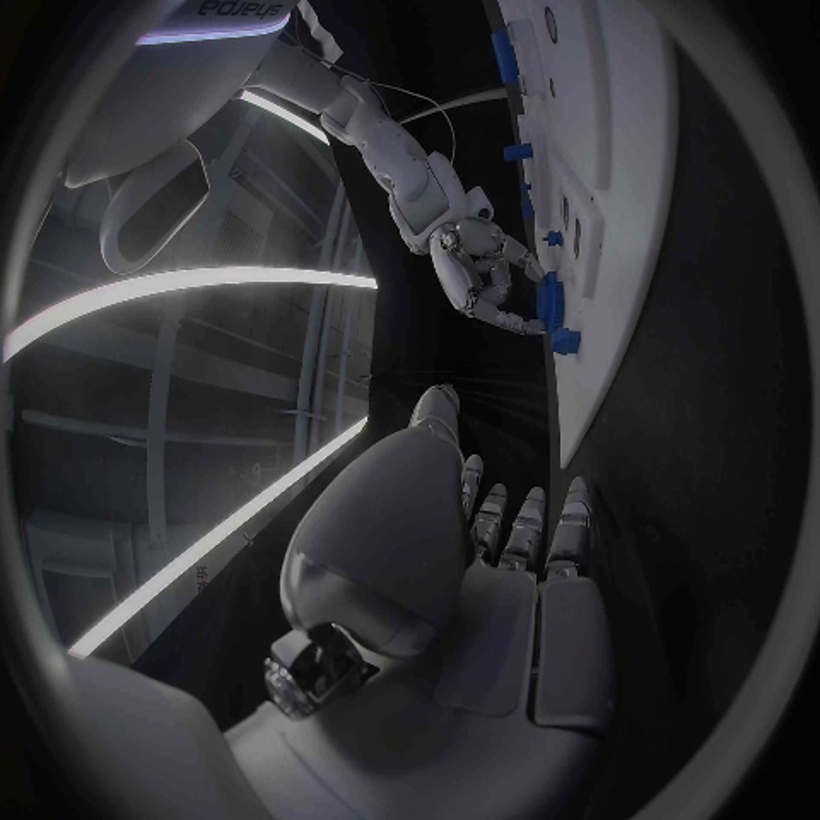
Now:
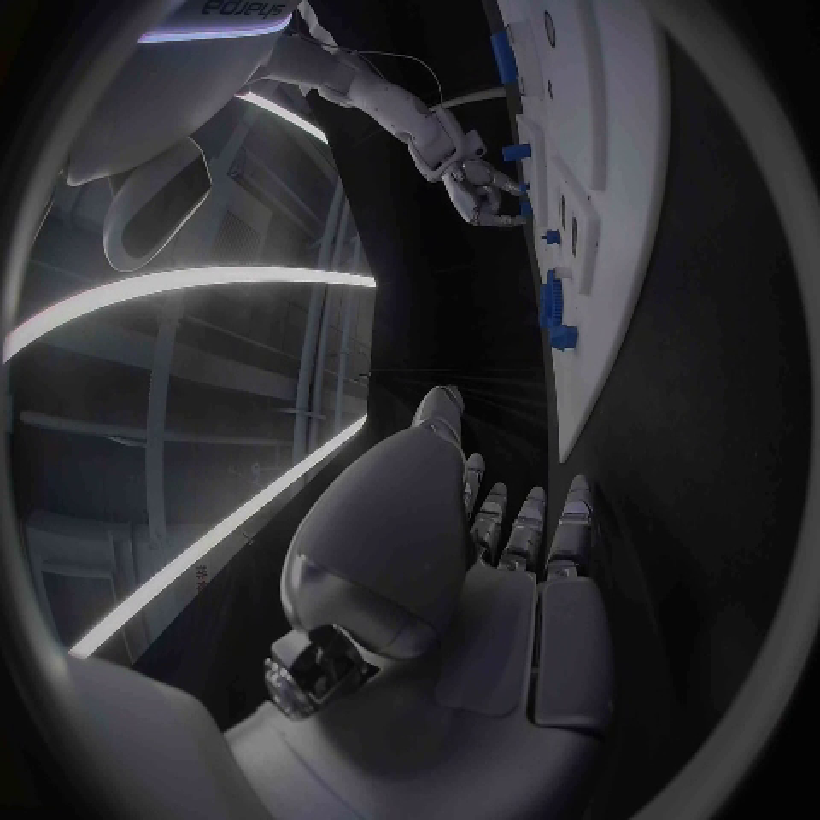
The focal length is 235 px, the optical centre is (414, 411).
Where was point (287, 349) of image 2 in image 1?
[288, 350]
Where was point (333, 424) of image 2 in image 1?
[334, 425]
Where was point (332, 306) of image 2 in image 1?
[333, 307]
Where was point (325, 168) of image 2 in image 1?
[327, 169]
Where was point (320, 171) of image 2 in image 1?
[321, 172]
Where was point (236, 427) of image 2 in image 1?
[237, 428]
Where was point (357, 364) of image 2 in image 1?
[358, 365]
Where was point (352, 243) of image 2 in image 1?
[354, 244]
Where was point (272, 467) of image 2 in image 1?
[273, 468]
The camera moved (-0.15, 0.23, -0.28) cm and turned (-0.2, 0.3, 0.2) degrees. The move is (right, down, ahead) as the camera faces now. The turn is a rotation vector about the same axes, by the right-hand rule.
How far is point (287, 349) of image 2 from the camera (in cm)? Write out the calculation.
In image 1: (288, 350)
Lens distortion: too large to triangulate
Depth ≈ 231.6 cm
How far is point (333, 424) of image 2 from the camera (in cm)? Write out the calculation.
In image 1: (334, 425)
Lens distortion: small
Corrected for the turn = (334, 425) rotated by (0.2, -0.3, -0.2) degrees = (333, 424)
Disparity in x = 333 - 333 = 0 px, too small to triangulate
Depth ≈ 268.4 cm
